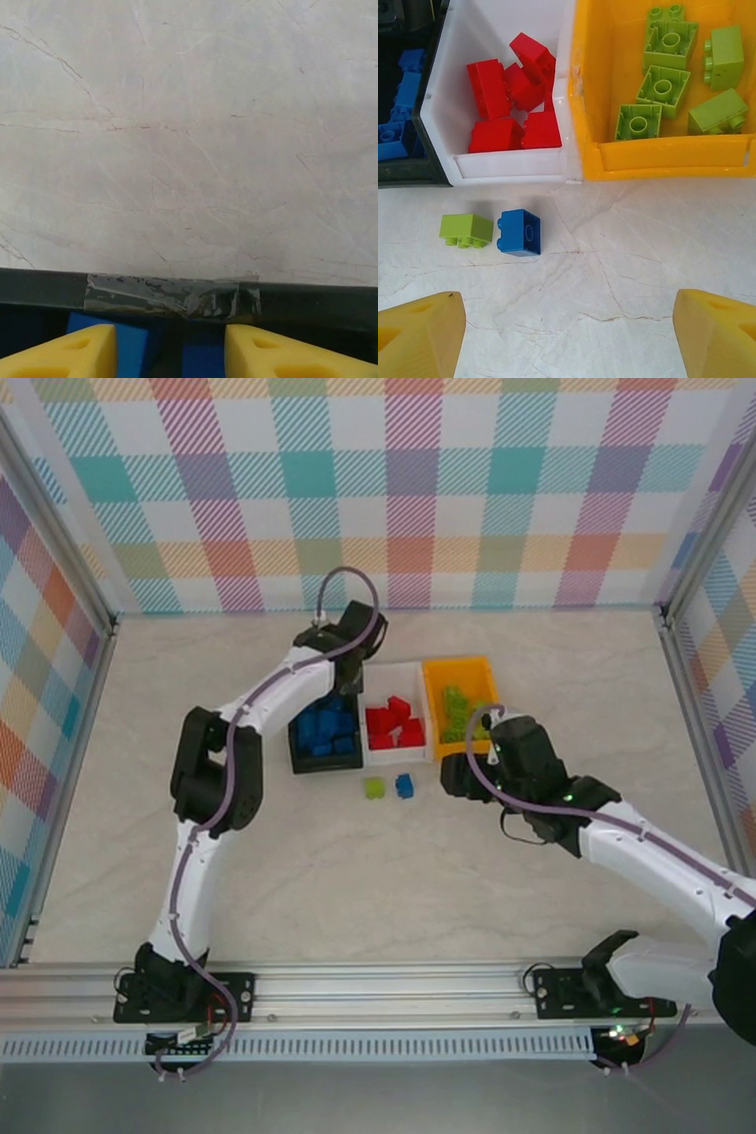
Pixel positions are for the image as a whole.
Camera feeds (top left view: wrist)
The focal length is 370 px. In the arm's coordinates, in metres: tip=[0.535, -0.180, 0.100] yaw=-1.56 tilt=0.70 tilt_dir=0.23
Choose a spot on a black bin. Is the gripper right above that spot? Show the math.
Black bin: at (13, 286)
Going straight down, the gripper lands at: (174, 340)
Offset right in the picture ≈ -0.048 m
Offset up in the picture ≈ 0.015 m
Picture right, in the arm's axes = (cos(yaw), sin(yaw)) = (cos(-1.56), sin(-1.56)) = (0.011, -1.000)
Picture up, in the arm's axes = (-sin(yaw), cos(yaw)) = (1.000, 0.011)
Move = offset right × picture right + offset up × picture up = -0.048 × (0.011, -1.000) + 0.015 × (1.000, 0.011) = (0.014, 0.048) m
Goal = tip + move = (0.535, -0.180) + (0.014, 0.048) = (0.549, -0.132) m
Distance to move = √(0.014² + 0.048²) = 0.050 m
Lined up (within 0.02 m)? 0.050 ≥ 0.02, so no
